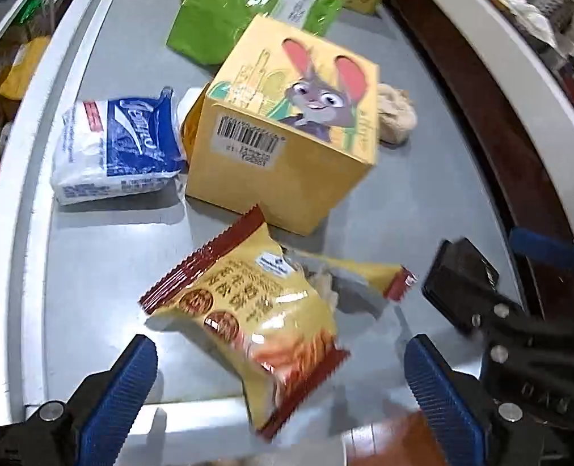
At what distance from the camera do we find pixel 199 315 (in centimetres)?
13.0

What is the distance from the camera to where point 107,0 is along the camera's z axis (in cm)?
24.1

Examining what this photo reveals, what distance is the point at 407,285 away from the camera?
0.578 ft

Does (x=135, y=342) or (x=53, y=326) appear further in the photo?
(x=53, y=326)

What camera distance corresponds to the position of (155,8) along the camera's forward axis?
25.6cm

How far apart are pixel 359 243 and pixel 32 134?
0.206 meters

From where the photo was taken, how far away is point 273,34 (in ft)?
0.519

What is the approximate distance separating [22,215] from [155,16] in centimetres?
21.7

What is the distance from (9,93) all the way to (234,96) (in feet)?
2.601

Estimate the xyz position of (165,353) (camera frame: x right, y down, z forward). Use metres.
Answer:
(-0.057, 0.056, 0.149)

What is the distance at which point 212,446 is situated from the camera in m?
0.131

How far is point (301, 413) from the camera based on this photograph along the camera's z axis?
0.152m

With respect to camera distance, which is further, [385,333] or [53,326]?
[385,333]

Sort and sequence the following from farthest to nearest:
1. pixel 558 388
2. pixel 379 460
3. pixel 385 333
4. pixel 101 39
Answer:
1. pixel 379 460
2. pixel 101 39
3. pixel 385 333
4. pixel 558 388

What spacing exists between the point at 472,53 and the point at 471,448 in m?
0.353

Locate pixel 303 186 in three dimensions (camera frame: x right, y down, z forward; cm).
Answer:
(0.8, -2.1, 16.1)

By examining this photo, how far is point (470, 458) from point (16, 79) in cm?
93.6

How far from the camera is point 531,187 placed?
240 millimetres

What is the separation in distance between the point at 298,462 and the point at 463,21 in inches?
23.24

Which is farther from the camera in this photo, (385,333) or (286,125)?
(385,333)

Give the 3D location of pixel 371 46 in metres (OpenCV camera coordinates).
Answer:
(0.095, -0.211, 0.344)

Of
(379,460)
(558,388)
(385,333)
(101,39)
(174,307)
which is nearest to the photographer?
(558,388)

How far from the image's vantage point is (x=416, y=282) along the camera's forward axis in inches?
8.63
